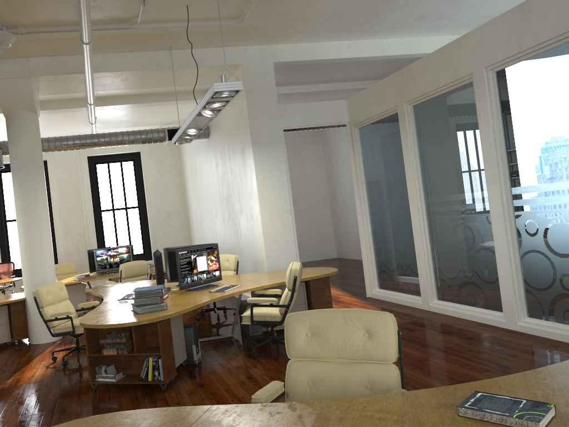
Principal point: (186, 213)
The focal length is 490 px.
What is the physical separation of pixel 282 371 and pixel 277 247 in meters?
3.37

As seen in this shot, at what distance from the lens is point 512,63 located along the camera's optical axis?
5204 millimetres

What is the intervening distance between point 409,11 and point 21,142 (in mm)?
6337

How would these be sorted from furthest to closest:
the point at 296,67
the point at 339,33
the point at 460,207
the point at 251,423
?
1. the point at 296,67
2. the point at 339,33
3. the point at 460,207
4. the point at 251,423

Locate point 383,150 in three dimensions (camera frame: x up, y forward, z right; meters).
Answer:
(0.99, 7.70, 3.09)

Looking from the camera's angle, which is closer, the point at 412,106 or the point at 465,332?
the point at 465,332

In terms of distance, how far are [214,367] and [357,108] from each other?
509cm

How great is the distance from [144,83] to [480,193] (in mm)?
5448

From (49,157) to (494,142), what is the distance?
11.6 meters

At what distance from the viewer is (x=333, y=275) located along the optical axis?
11.7m

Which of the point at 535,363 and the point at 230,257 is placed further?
the point at 230,257

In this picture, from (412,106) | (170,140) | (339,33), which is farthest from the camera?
(170,140)

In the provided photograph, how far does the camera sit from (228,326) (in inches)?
293

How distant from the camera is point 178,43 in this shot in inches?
306

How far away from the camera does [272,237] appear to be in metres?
8.16

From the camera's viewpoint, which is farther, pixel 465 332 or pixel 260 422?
pixel 465 332

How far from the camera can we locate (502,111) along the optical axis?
213 inches

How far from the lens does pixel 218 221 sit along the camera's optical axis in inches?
436

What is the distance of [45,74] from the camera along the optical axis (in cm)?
764

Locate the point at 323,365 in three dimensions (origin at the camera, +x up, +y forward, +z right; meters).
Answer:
(-0.84, 2.72, 0.76)

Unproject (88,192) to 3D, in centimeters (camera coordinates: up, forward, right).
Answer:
(61, 1449, -286)

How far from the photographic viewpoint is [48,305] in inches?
253

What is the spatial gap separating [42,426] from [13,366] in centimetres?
244
